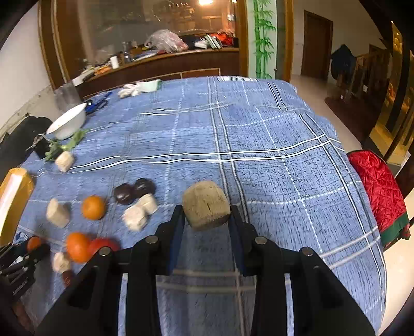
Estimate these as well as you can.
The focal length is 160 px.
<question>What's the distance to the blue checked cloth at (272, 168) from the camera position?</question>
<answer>It's 8 inches away.</answer>
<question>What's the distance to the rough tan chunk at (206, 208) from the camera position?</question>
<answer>It's 4 inches away.</answer>
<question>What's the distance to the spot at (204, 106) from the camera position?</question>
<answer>It's 13 inches away.</answer>
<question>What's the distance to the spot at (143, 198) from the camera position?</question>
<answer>It's 6 inches away.</answer>
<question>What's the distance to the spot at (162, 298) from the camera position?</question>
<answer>It's 4 inches away.</answer>
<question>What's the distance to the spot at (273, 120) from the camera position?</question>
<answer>It's 10 inches away.</answer>
